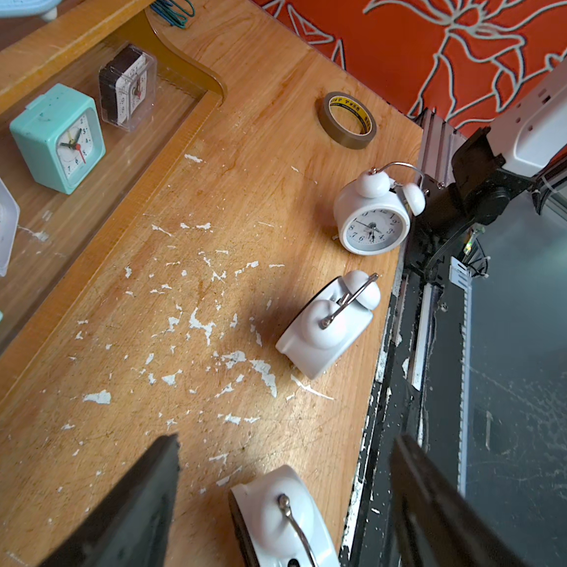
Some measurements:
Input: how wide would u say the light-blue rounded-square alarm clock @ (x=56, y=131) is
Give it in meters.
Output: The width across the light-blue rounded-square alarm clock @ (x=56, y=131) works out to 0.072 m.
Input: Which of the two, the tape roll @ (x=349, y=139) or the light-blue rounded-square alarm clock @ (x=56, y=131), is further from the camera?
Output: In terms of distance to the camera, between the tape roll @ (x=349, y=139) and the light-blue rounded-square alarm clock @ (x=56, y=131) the larger belongs to the tape roll.
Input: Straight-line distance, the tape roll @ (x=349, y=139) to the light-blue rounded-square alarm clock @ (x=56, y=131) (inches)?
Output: The estimated distance from the light-blue rounded-square alarm clock @ (x=56, y=131) to the tape roll @ (x=349, y=139) is 15.2 in.
